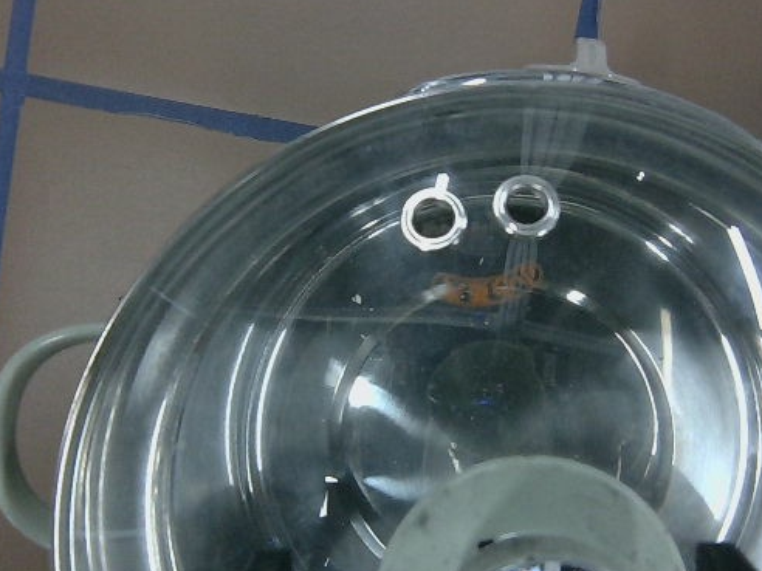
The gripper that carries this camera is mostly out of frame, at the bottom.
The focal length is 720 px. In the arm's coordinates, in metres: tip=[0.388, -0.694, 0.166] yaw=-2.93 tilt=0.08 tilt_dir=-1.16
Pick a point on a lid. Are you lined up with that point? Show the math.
Lid: pixel (459, 291)
Spot straight below the gripper: (490, 567)
Gap right in the image ≈ -0.005 m
Gap up in the image ≈ 0.061 m
Image right, in the arm's axes = (cos(yaw), sin(yaw)) = (cos(-2.93), sin(-2.93)) = (-0.978, -0.210)
Image up, in the arm's axes = (-sin(yaw), cos(yaw)) = (0.210, -0.978)
Move = gap right * image right + gap up * image up = -0.005 * (-0.978, -0.210) + 0.061 * (0.210, -0.978) = (0.018, -0.059) m
New position = tip + move = (0.388, -0.694) + (0.018, -0.059) = (0.406, -0.753) m
Distance to move = sqrt(0.018^2 + (-0.059)^2) = 0.062 m
Lined up (within 0.02 m)? 0.062 >= 0.02, so no
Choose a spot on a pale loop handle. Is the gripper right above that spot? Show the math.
Pale loop handle: pixel (19, 500)
Spot straight below the gripper: (490, 567)
Gap right in the image ≈ -0.131 m
Gap up in the image ≈ 0.006 m
Image right, in the arm's axes = (cos(yaw), sin(yaw)) = (cos(-2.93), sin(-2.93)) = (-0.978, -0.210)
Image up, in the arm's axes = (-sin(yaw), cos(yaw)) = (0.210, -0.978)
Move = gap right * image right + gap up * image up = -0.131 * (-0.978, -0.210) + 0.006 * (0.210, -0.978) = (0.129, 0.022) m
New position = tip + move = (0.388, -0.694) + (0.129, 0.022) = (0.517, -0.672) m
Distance to move = sqrt(0.129^2 + 0.022^2) = 0.131 m
Lined up (within 0.02 m)? 0.131 >= 0.02, so no
